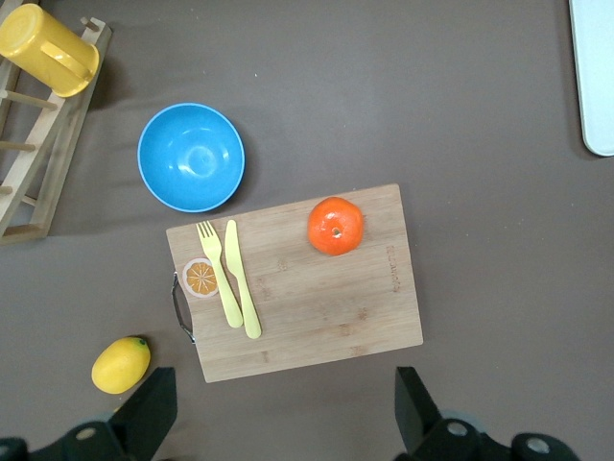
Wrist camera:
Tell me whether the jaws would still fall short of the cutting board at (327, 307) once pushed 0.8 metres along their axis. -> No
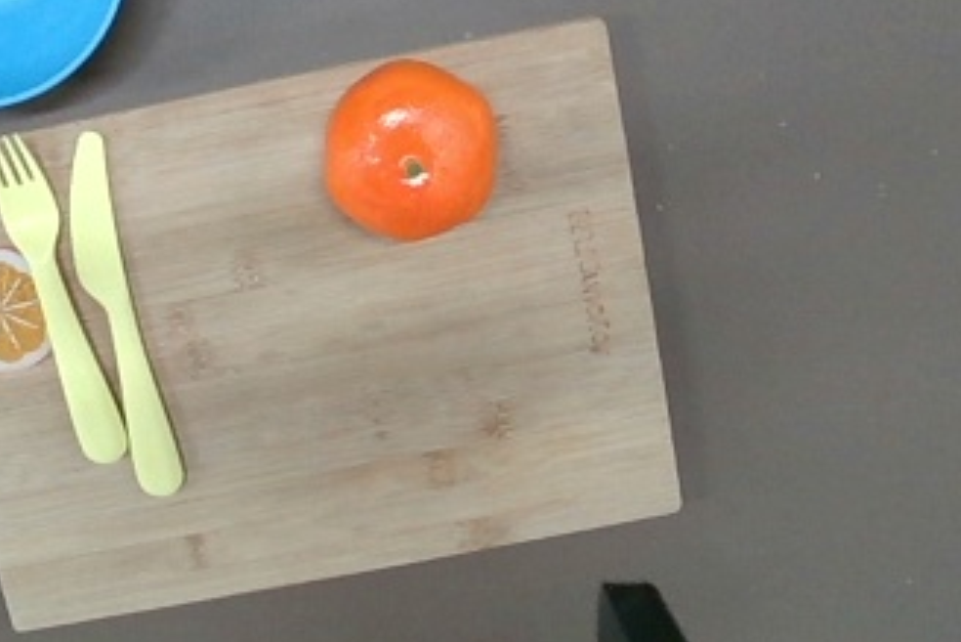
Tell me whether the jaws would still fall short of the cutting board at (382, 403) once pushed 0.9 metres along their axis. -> No
